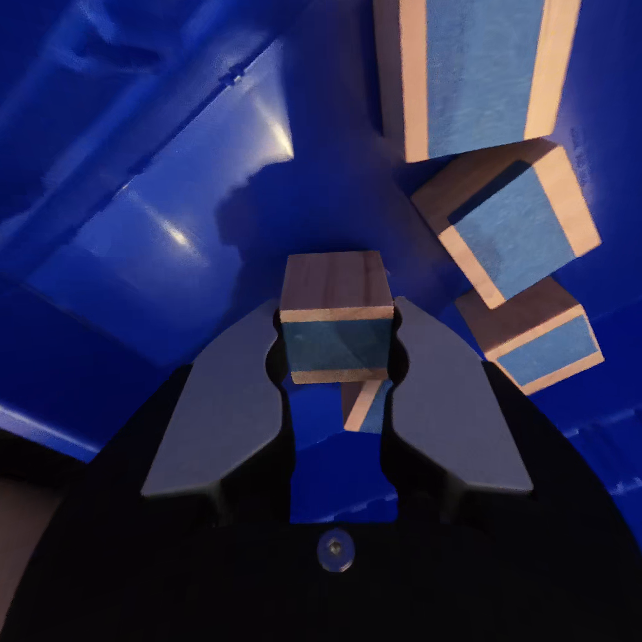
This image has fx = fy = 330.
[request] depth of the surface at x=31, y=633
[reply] About 48 mm
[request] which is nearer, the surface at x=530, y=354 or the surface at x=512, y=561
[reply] The surface at x=512, y=561
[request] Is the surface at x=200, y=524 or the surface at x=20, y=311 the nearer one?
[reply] The surface at x=200, y=524
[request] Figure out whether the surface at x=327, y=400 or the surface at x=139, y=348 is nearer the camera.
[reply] The surface at x=139, y=348
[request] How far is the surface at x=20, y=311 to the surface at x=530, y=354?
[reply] About 215 mm
